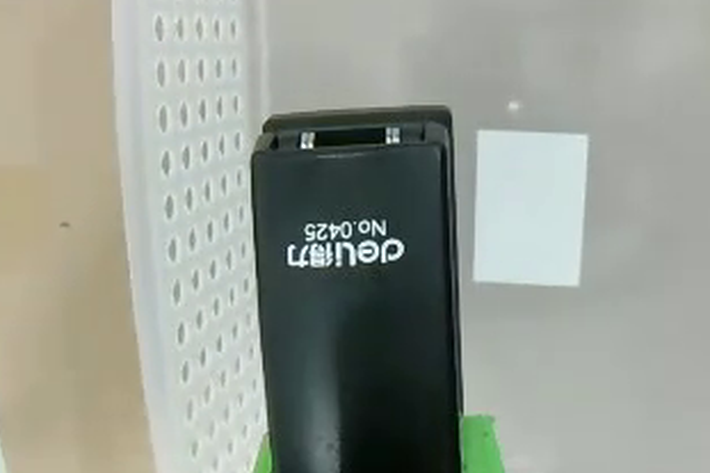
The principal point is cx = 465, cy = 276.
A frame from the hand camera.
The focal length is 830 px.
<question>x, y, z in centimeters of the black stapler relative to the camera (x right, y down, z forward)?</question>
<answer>-1.4, 2.6, 11.1</answer>
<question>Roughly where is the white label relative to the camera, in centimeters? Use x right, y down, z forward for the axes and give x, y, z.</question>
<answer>2.1, -2.2, 26.2</answer>
